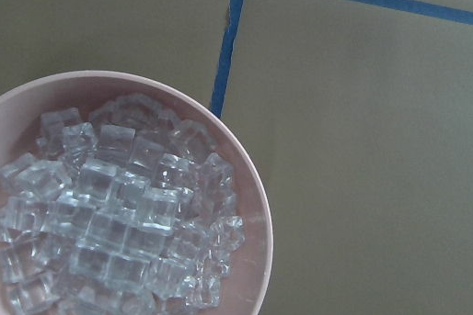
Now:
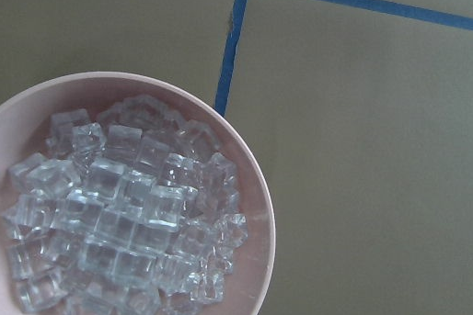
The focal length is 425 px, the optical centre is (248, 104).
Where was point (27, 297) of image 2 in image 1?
[17, 301]
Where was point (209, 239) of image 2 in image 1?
[205, 242]
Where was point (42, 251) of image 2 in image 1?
[34, 253]
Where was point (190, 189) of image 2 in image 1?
[186, 191]
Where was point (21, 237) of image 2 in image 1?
[11, 240]
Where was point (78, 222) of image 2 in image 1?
[69, 225]
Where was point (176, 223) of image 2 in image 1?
[170, 226]
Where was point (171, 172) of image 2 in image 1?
[165, 173]
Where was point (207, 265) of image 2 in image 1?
[203, 269]
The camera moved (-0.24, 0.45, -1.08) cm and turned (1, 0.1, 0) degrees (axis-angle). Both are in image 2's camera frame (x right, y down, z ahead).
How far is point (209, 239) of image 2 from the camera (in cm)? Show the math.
Same point in image 1: (205, 242)
Lens distortion: small
Without the rotation = (205, 242) rotated by (-1, -0.1, 0) degrees = (204, 250)
Shift in y = 250 - 239 = 11 px
Pixels from centre = 250 - 104 = 146 px
Depth = (focal length × move down - pixels from centre × move ahead) / shift = (425 × 0.45 - 146 × (-1.08)) / 11 = (191.25 - (-157.68)) / 11 = 348.93 / 11 = 31.7 cm
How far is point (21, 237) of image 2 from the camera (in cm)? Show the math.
Same point in image 1: (11, 240)
Lens distortion: small
Without the rotation = (11, 240) rotated by (-1, -0.1, 0) degrees = (9, 248)
Shift in x = 9 - 21 = -12 px
Pixels from centre = 9 - 248 = -239 px
Depth = (focal length × move right - pixels from centre × move ahead) / shift = (425 × (-0.24) - (-239) × (-1.08)) / (-12) = (-102 - 258.12) / (-12) = -360.12 / (-12) = 30.0 cm
